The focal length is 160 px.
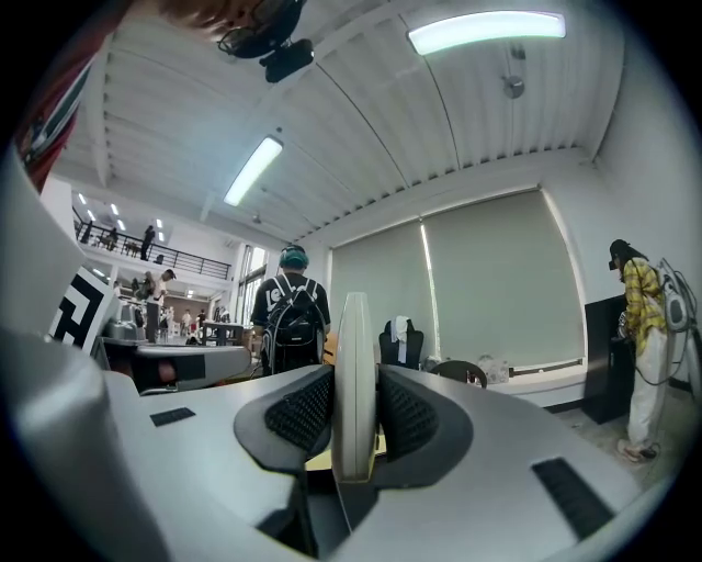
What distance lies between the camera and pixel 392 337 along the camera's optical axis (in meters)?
2.03

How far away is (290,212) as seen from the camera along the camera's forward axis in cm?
289.4

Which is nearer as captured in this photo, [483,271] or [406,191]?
[483,271]

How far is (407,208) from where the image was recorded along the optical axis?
2454mm

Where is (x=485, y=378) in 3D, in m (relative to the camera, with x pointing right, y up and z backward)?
(1.289, -0.930, -1.272)

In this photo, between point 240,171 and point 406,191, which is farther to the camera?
point 406,191

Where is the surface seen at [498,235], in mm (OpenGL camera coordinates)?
(1939, 661, -1799)

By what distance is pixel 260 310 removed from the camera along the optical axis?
3.000 feet

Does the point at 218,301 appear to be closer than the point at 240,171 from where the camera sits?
No

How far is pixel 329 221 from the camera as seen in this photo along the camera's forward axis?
326.9 cm

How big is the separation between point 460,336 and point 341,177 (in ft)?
9.06

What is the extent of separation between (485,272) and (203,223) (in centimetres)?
476.0

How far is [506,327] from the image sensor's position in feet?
5.24

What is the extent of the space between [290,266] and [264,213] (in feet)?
8.12

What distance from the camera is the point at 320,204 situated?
2.76 meters

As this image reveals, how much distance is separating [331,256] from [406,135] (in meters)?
2.60

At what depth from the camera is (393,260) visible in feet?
8.90
